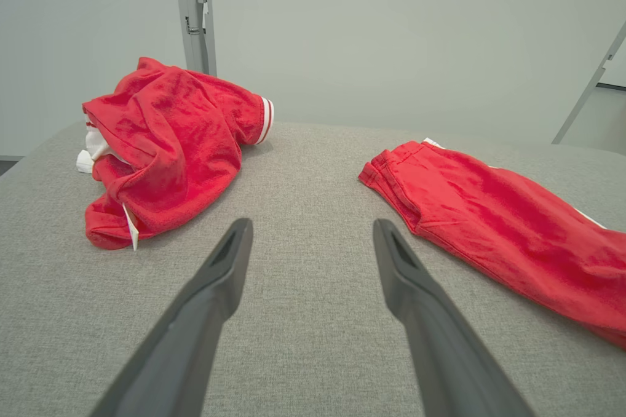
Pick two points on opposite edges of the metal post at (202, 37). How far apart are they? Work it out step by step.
True size ≈ 6.7 cm
Edges: (183, 39), (214, 36)
Size in the image = sqrt((214 - 183)^2 + (39 - 36)^2) = 31 px
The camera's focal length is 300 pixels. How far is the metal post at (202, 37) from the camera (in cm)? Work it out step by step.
Distance = focal length * true size / size in the image = 300 * 6.7 / 31 = 64.8 cm
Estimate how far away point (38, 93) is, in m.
0.689
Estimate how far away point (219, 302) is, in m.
0.077
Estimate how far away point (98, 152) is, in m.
0.275
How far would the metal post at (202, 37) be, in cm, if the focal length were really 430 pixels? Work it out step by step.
Distance = focal length * true size / size in the image = 430 * 6.7 / 31 = 92.9 cm
